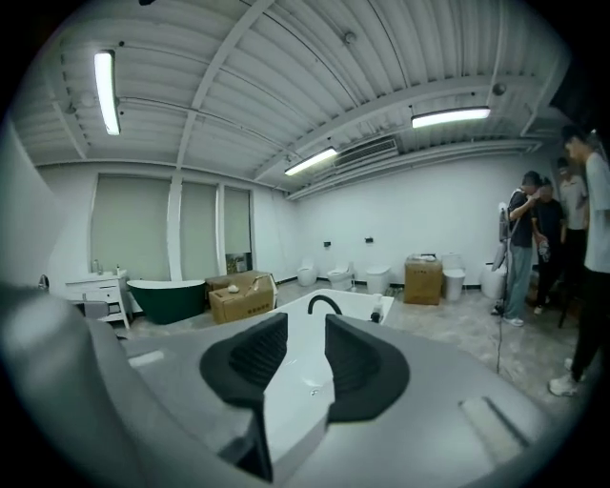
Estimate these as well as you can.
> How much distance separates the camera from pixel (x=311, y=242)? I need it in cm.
424.3
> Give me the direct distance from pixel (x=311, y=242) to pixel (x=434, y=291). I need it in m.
3.190
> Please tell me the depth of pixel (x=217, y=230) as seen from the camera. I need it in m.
2.898
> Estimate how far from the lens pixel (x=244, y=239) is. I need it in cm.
346.3
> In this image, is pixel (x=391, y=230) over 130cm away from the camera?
yes
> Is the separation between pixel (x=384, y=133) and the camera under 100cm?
no
